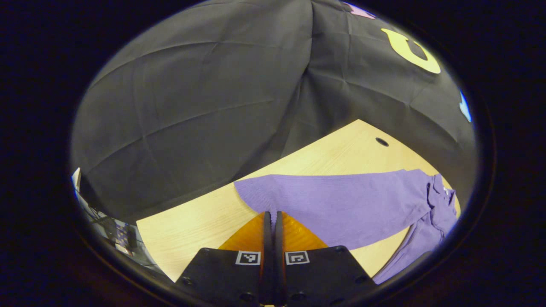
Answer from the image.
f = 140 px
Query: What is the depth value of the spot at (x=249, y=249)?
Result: Roughly 0.071 metres from the viewpoint.
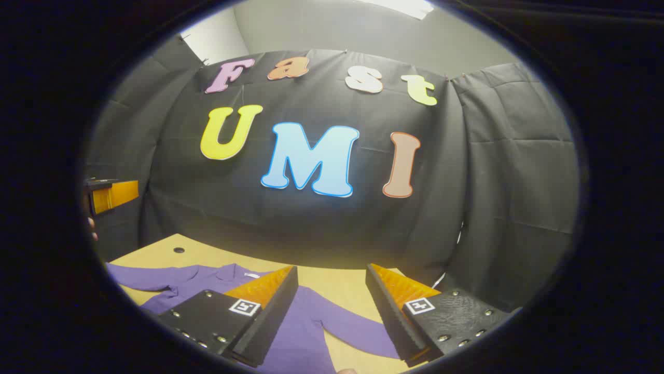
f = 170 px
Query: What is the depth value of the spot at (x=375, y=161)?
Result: Roughly 0.418 metres from the viewpoint.
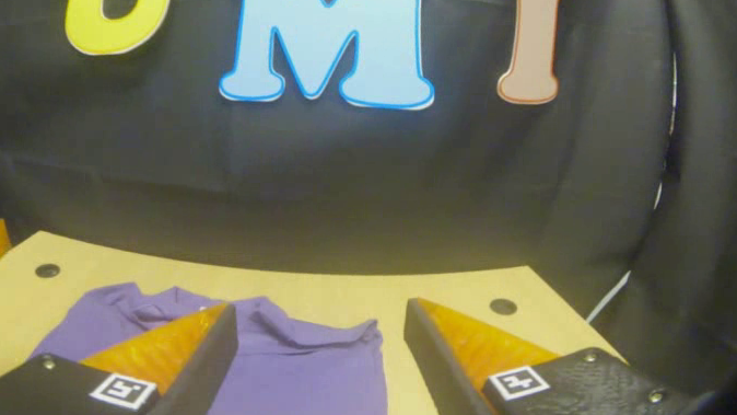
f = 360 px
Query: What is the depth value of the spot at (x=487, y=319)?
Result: Roughly 0.530 metres from the viewpoint.
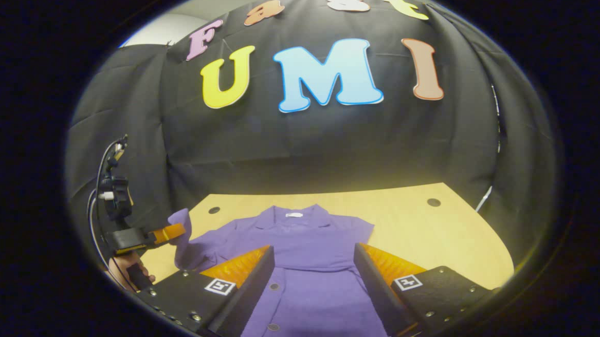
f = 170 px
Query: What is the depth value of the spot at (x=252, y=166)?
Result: Roughly 0.666 metres from the viewpoint.
